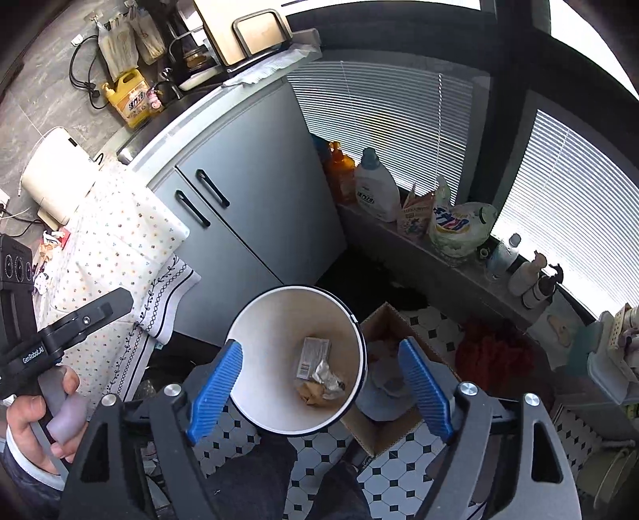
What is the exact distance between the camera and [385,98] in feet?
1.59

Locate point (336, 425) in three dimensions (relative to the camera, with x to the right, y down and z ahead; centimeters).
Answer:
(7.3, 62.3, 88.2)

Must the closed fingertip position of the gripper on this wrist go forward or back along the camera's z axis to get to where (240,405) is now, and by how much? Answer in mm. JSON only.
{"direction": "forward", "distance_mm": 212}

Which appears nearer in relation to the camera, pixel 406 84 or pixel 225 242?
pixel 406 84

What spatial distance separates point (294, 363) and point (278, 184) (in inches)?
18.12

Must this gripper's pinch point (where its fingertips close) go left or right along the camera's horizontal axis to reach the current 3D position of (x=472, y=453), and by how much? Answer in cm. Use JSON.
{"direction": "right", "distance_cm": 3.9}

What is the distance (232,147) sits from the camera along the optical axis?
457 mm

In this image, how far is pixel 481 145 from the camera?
1.339ft

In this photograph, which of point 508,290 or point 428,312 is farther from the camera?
point 428,312

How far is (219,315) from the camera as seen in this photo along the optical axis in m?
0.72

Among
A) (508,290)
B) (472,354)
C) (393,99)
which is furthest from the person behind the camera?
(472,354)

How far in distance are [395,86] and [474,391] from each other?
624 millimetres

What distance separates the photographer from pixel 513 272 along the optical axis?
1.903 feet

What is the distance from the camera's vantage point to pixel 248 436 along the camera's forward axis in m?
0.94

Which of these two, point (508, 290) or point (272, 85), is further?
point (508, 290)

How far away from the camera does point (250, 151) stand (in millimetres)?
499

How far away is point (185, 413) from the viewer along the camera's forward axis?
0.204 feet

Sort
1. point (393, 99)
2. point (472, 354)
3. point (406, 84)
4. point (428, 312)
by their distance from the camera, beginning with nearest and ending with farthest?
point (406, 84)
point (393, 99)
point (472, 354)
point (428, 312)

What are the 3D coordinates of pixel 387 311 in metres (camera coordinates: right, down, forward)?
(0.183, 0.098, 0.635)

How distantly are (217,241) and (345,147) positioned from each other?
0.52 meters

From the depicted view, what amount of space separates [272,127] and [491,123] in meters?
0.49

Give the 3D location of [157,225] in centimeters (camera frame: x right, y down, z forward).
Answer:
(-31.0, -9.5, 39.3)

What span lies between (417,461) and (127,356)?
107.2 cm

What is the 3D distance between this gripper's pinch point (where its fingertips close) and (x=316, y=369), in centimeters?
44.0

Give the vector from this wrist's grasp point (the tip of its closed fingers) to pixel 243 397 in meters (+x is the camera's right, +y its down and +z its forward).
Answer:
(-0.130, 0.173, 0.239)

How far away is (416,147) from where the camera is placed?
0.56 m

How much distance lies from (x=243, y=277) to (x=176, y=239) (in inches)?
11.90
